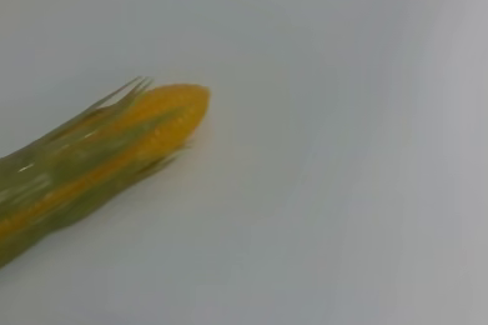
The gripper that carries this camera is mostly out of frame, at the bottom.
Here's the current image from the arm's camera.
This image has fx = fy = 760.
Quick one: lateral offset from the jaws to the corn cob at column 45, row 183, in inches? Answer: 2.8 to the left
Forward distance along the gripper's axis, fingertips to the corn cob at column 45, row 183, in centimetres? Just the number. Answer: 25.0
